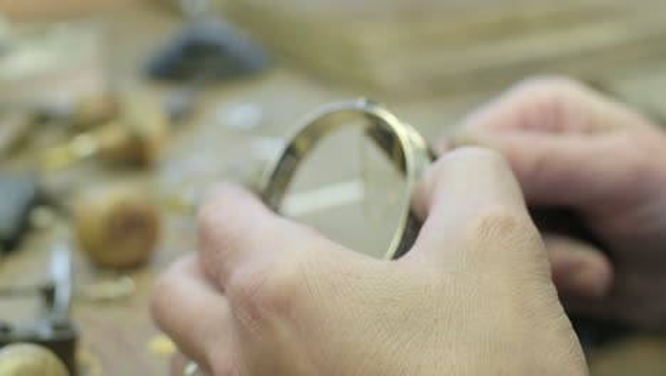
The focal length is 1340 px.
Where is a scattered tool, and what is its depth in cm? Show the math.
Location: (117, 138)
Edges: (41, 164), (168, 121)
Size in the image = √((168 − 41)² + (164 − 121)²) = 134 px
Physical size ≈ 7.0 cm
Distance from the camera = focal length × physical size / size in the image = 1340 × 7.0 / 134 = 70.0 cm
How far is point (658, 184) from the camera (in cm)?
51.5
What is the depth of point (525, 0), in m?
0.845
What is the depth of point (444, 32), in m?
0.829
